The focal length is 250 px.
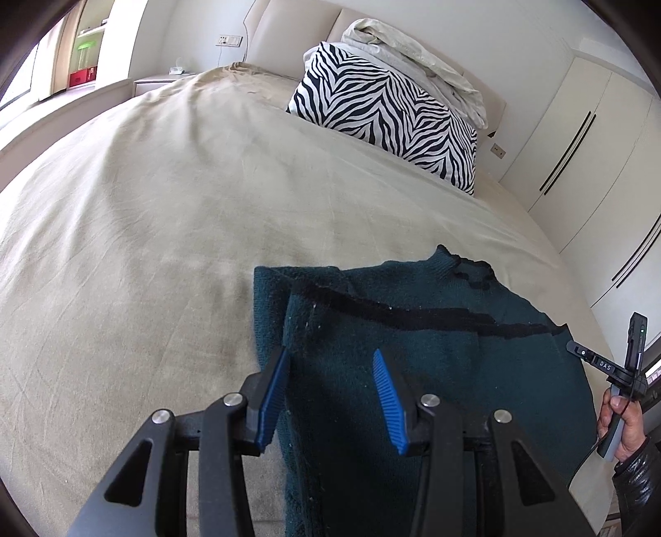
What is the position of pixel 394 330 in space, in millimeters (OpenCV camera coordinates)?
(43, 30, 166)

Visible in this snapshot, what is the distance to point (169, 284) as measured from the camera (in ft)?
0.458

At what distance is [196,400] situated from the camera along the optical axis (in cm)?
10.8

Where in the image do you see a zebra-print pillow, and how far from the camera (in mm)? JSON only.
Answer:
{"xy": [388, 120], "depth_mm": 551}

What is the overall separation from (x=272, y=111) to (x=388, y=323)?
0.550 meters

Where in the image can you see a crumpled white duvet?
(417,58)

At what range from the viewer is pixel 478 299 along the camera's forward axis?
26.5 centimetres

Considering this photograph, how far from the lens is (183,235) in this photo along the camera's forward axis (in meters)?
0.169

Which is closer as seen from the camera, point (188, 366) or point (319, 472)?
point (319, 472)

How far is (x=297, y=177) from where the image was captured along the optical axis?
0.289m

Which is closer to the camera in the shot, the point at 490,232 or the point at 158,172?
the point at 158,172

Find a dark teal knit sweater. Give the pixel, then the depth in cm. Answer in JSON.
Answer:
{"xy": [434, 351], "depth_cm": 16.4}

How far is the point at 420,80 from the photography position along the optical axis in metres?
0.604

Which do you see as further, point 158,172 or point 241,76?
point 241,76

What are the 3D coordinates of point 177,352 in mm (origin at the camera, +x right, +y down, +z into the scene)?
(-84, 36, 118)

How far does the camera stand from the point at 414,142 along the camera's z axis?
22.97 inches

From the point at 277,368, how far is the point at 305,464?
0.165ft

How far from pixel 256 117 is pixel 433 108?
52.3 cm

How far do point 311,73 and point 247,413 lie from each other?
2.420 ft

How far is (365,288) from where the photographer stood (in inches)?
7.93
